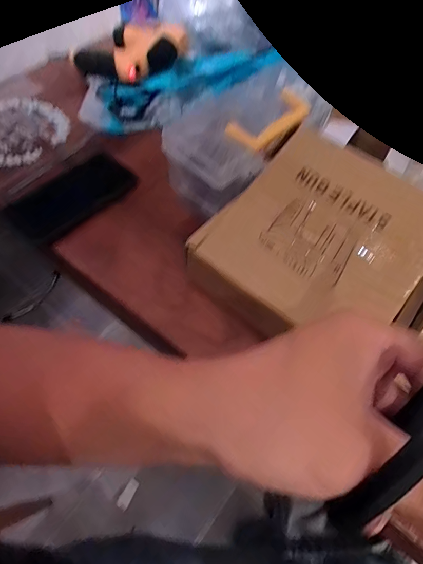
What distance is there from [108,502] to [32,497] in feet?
0.635

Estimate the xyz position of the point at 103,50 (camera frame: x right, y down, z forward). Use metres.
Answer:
(-0.193, -0.413, 0.610)

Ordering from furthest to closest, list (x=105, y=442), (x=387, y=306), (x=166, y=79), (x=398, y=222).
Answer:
(x=166, y=79) → (x=398, y=222) → (x=387, y=306) → (x=105, y=442)

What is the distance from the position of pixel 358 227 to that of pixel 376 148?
21.2 centimetres

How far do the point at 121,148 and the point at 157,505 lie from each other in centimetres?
86.4

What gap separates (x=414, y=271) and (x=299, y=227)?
106 millimetres

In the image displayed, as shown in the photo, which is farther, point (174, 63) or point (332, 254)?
point (174, 63)

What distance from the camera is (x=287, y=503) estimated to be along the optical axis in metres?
0.416

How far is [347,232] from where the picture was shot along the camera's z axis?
32.1 cm

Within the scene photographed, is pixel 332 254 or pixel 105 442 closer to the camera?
pixel 105 442

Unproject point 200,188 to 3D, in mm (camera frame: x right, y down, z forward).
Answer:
(-14, -115, 420)

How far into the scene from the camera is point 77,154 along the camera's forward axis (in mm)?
512

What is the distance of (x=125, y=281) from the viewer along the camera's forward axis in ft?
1.252

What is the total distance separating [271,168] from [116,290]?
8.21 inches

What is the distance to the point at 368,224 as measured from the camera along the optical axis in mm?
321

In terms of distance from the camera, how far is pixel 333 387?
14.0 centimetres

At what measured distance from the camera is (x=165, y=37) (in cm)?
55.7

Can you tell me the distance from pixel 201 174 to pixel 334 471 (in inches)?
12.26

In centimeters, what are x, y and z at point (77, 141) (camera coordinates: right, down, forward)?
(-20.2, -21.2, 51.6)

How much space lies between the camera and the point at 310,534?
0.393 m

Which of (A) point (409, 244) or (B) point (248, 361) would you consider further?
(A) point (409, 244)

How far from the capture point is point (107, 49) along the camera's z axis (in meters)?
0.612

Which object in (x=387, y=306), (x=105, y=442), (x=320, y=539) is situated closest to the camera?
(x=105, y=442)
